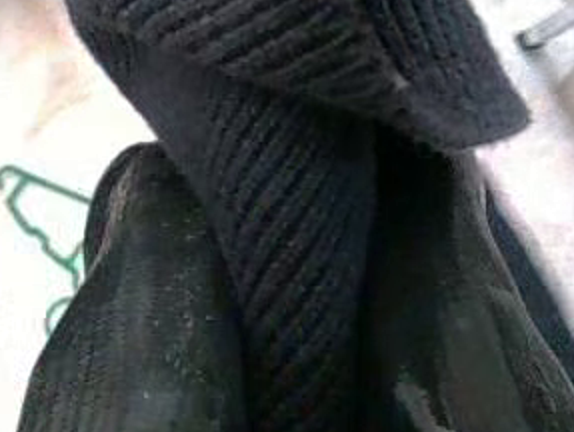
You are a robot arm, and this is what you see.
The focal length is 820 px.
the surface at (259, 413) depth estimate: 0.06 meters.
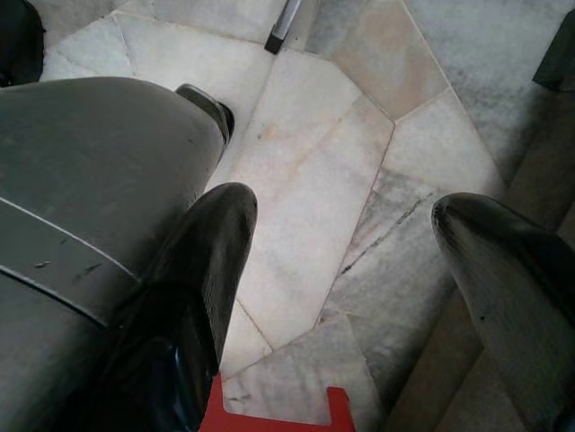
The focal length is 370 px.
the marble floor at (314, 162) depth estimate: 0.58 meters.
